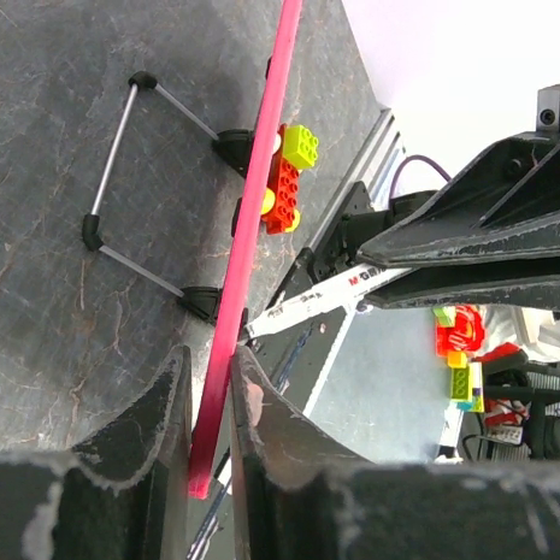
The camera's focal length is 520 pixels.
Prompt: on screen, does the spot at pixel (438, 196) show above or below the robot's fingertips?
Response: above

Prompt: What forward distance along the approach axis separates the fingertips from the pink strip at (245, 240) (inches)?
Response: about 0.8 in

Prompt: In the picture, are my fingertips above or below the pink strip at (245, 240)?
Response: below

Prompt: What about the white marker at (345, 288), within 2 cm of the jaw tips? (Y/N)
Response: N

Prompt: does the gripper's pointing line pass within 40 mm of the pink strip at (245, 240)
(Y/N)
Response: Y

